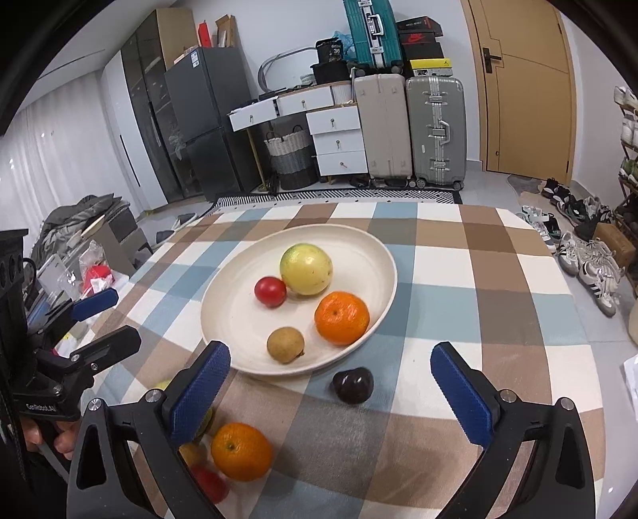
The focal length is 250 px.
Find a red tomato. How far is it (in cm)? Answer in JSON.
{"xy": [271, 292], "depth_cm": 22.4}
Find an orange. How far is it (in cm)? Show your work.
Pixel: (342, 317)
Edge pixels: (319, 303), (364, 333)
Span in pixels = sqrt((364 - 319)^2 + (333 - 303)^2) = 54 px
Physical span: about 4.0 cm
Depth = focal length * physical span / span in pixels = 250 * 4.0 / 54 = 18.5 cm
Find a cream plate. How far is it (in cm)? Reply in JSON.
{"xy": [235, 319], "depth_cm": 23.3}
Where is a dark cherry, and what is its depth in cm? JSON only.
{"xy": [353, 386], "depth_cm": 14.5}
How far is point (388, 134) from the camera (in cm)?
133.0
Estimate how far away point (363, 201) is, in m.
1.434
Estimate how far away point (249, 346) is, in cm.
20.5
